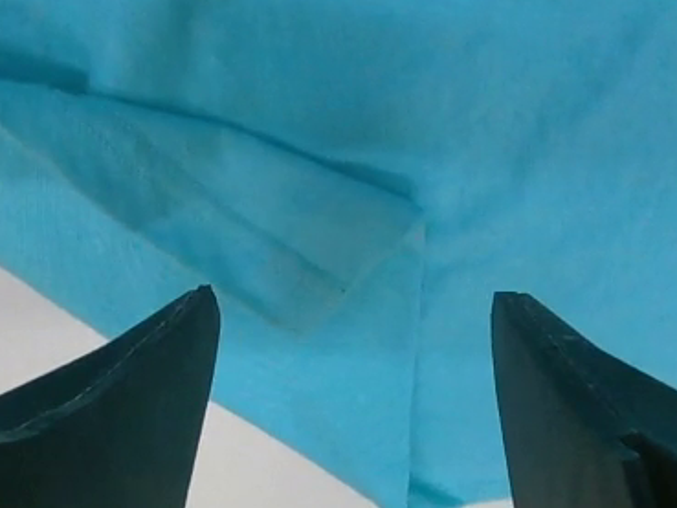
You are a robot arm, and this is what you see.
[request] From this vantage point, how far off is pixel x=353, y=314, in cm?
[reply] Pixel x=353, y=314 sits about 21.1cm away.
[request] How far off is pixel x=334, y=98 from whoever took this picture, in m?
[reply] The camera is 0.173m from pixel x=334, y=98.
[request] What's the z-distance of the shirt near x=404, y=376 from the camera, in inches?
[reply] Roughly 8.8in from the viewpoint.
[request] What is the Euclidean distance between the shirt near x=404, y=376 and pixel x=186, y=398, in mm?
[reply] 110mm or so.
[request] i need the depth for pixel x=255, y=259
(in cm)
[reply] Roughly 20.0cm from the viewpoint.
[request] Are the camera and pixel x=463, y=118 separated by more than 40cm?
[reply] No.
